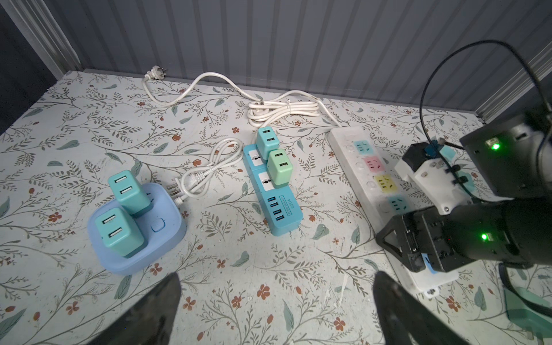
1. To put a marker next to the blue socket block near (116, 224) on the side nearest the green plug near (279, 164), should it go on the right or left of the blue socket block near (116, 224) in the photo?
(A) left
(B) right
B
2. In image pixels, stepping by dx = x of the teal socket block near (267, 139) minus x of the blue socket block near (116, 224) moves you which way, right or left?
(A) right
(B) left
A
